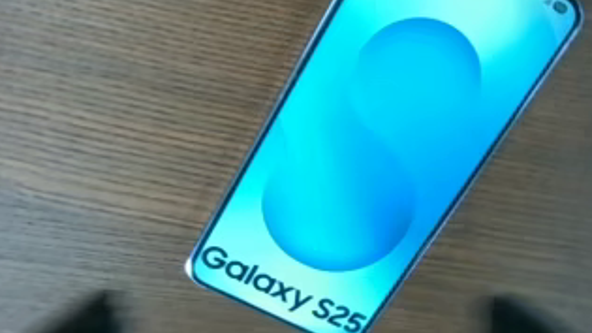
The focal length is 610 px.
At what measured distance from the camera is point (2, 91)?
205mm

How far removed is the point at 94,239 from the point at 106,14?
82 mm

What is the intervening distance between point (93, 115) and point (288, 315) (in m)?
0.10

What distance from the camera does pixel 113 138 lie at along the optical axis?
21.1cm

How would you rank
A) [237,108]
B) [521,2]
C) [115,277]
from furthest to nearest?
[115,277], [237,108], [521,2]

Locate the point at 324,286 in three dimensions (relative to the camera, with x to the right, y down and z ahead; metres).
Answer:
(0.010, 0.043, 0.227)

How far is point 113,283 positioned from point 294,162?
0.08 metres

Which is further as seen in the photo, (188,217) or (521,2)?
(188,217)

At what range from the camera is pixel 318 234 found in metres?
0.22

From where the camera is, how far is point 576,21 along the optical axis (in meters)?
0.19

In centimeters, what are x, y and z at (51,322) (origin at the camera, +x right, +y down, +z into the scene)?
(-9.3, 5.9, 24.0)

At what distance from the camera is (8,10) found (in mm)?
194

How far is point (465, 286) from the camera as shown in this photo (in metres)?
0.23

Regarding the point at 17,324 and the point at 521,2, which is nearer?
the point at 521,2

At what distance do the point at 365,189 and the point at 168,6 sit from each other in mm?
89

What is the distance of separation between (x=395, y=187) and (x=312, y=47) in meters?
0.06

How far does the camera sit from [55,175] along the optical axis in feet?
0.71

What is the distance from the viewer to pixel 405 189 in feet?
0.69

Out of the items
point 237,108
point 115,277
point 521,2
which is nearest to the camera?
point 521,2

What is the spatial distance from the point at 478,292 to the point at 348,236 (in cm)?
5.8

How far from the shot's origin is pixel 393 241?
8.62 inches

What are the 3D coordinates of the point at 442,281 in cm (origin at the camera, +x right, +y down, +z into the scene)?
(5.5, 4.3, 23.2)
